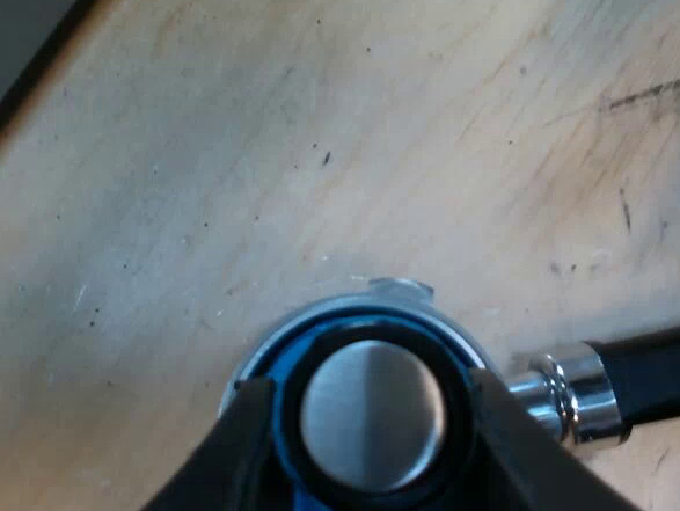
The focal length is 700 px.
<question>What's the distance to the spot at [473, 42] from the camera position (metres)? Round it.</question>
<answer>Depth: 0.18 metres.</answer>
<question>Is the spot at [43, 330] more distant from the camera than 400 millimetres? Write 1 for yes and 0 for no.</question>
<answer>0</answer>
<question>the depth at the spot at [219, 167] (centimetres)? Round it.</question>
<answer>It's roughly 17 centimetres from the lens.</answer>
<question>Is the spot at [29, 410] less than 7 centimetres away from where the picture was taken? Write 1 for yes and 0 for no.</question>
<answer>0</answer>
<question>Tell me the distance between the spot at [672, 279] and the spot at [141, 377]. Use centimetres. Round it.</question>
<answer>The distance is about 13 centimetres.</answer>
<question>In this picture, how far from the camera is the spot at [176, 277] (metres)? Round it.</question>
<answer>0.16 metres, roughly.</answer>
